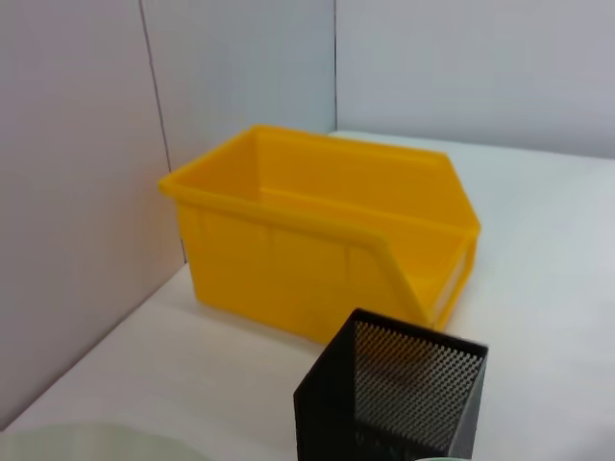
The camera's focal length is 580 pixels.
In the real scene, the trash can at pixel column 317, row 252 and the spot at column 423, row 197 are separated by 128 millimeters, point to point.
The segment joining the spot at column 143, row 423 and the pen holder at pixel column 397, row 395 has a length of 181 millimeters.
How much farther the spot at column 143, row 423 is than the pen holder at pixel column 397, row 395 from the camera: 70 millimeters.
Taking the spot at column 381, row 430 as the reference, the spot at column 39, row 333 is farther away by 168 millimeters.
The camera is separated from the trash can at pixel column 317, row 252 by 409 millimeters.
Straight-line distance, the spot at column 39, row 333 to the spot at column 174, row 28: 267 millimeters.
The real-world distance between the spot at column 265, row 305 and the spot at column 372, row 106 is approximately 477 millimeters.
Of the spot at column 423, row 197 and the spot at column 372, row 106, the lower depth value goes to the spot at column 423, row 197.
